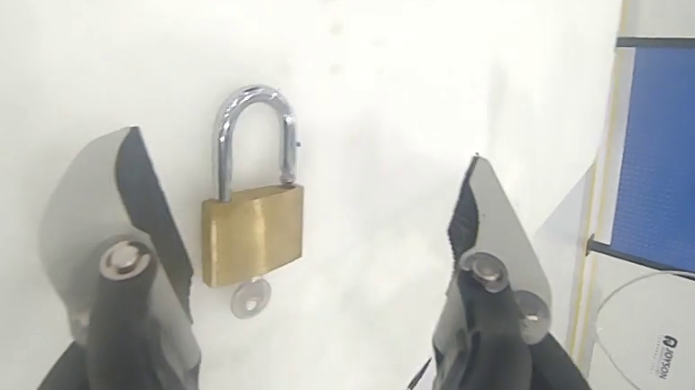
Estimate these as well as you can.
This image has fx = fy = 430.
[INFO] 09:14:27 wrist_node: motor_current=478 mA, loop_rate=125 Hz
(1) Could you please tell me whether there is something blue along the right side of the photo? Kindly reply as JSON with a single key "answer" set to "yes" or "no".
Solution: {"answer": "yes"}
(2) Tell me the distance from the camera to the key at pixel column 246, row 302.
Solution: 7.6 inches
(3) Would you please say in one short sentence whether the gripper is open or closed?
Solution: The gripper is open.
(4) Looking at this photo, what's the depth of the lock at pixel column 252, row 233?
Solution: 6.7 inches
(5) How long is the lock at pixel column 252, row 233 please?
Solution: 3.1 inches
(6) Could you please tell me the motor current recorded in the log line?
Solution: 478 mA
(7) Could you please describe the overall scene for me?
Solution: A brass-coloured padlock with a silver shackle lies on a white surface, with a key at its lower end. Two dark gripper fingers with metal fasteners reach in from the bottom of the view. Along the right side there are a blue panel, dark and yellow strips, and a pale area with dark lettering.
